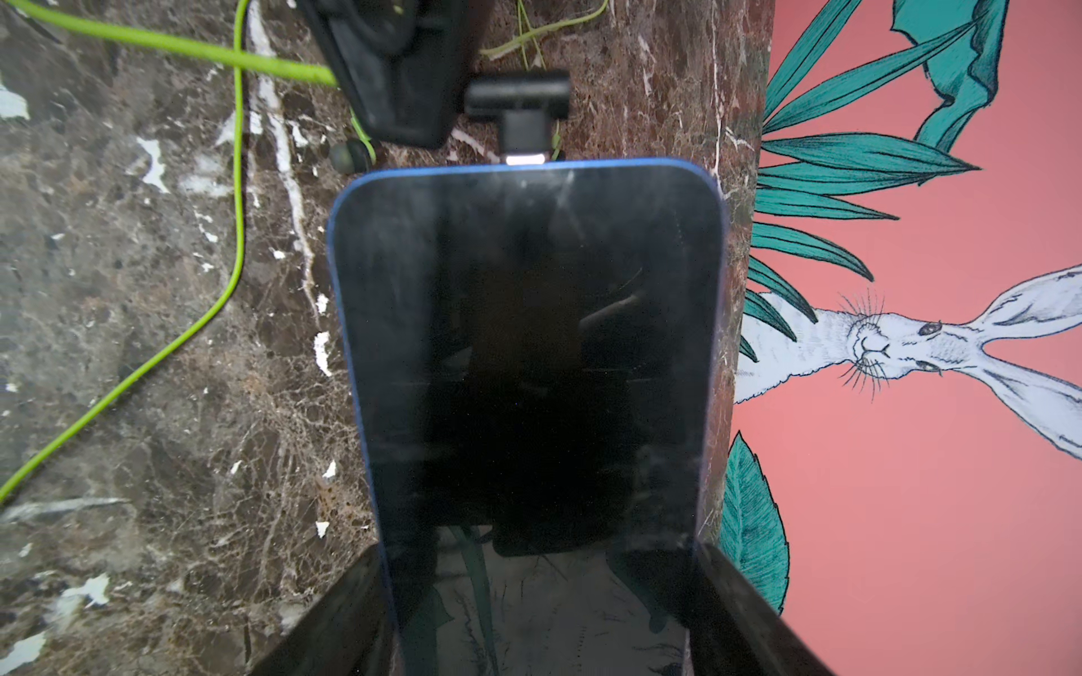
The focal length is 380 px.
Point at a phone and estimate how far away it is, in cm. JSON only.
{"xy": [527, 285], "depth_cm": 6.9}
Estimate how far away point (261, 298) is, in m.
0.176
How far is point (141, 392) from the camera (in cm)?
15.4
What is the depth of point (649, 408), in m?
0.076
